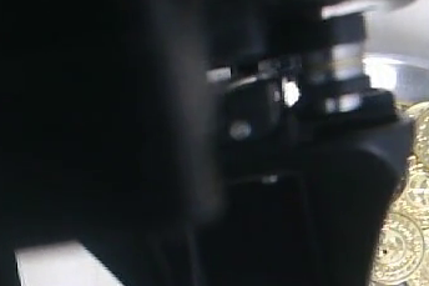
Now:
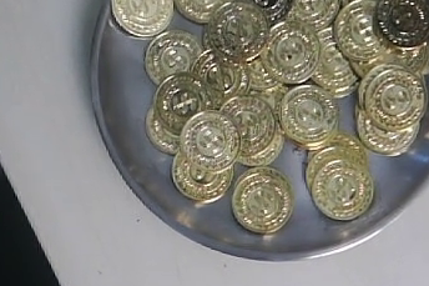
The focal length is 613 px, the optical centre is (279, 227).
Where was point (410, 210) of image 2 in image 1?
out of view
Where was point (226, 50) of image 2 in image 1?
hidden
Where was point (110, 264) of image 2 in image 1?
out of view
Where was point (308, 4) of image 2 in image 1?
[420, 196]
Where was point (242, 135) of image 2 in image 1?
out of view
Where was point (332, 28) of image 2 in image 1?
out of view
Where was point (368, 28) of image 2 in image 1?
out of view
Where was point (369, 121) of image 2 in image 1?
out of view
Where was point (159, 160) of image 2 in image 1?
out of view
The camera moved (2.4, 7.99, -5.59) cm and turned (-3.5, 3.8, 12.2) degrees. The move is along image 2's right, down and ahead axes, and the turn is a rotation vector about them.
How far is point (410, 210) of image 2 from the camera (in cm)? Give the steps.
In image 1: out of view, so can't triangulate
Depth ≈ 34.5 cm
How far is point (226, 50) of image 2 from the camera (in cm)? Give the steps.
In image 1: hidden, so can't triangulate
Depth ≈ 33.8 cm
